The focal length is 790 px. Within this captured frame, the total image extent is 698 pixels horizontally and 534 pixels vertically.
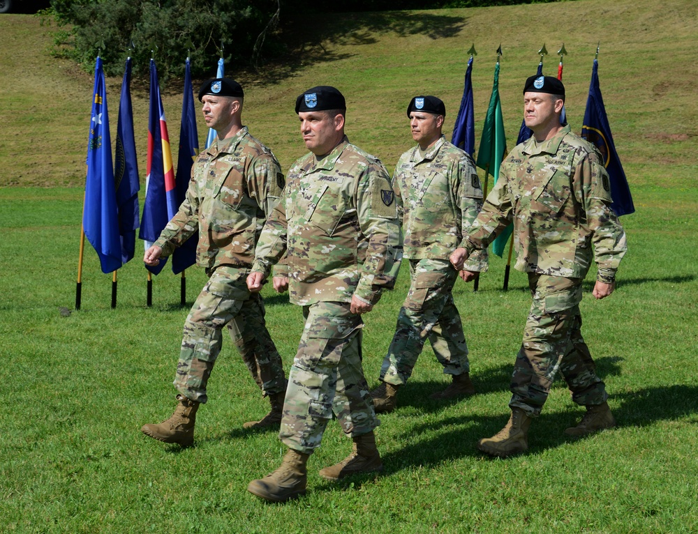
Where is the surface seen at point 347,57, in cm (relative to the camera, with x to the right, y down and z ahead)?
(-6, -1233, 4616)

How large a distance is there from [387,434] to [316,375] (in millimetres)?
1377

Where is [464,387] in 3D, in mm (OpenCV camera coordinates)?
(1031, 1075, 7008)

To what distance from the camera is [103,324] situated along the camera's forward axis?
9609 mm

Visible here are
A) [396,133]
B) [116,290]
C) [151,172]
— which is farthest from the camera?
[396,133]

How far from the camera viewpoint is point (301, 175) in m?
5.04

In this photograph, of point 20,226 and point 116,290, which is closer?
point 116,290

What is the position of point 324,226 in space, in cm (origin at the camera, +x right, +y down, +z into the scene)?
(-15, -25, 489)

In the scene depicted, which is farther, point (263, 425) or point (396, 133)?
point (396, 133)

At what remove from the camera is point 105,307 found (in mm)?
10812

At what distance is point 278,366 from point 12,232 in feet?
44.9

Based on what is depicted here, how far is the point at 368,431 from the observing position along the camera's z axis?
16.7 feet

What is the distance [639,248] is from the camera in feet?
51.0

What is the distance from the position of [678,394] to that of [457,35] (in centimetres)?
4377

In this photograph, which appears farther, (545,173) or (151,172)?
(151,172)

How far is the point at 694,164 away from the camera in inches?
1059

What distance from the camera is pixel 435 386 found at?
7.23 m

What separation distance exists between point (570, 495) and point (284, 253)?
7.79 ft

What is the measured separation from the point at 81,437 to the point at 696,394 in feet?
16.5

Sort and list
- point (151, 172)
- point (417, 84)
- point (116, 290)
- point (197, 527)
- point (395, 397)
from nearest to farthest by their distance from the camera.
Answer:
point (197, 527) < point (395, 397) < point (151, 172) < point (116, 290) < point (417, 84)

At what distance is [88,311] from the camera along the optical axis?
34.1ft

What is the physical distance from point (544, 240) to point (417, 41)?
4446cm

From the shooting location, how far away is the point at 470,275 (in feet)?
20.1
